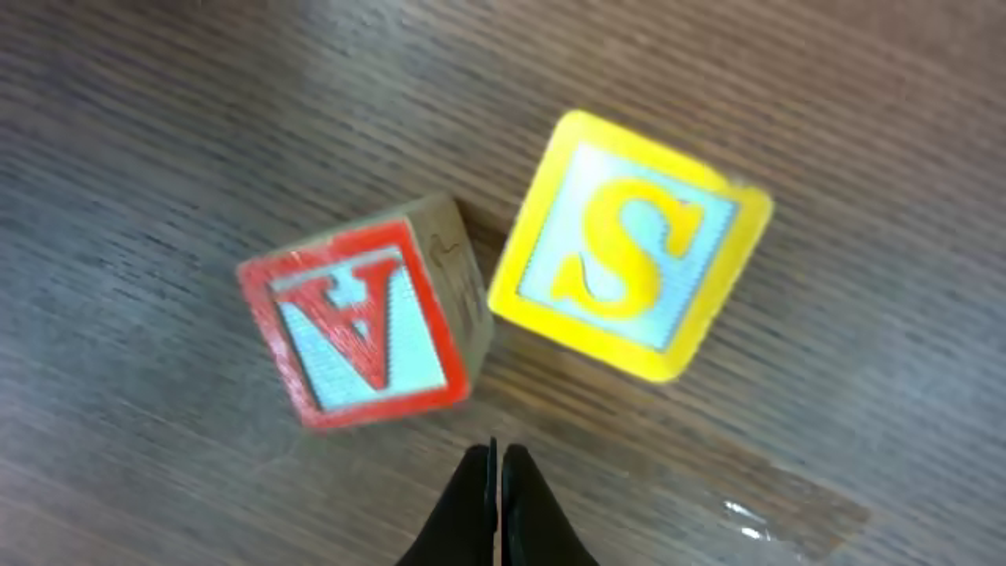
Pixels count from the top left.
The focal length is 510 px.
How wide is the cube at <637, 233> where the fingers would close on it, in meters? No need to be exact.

0.03

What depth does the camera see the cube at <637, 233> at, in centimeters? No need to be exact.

7

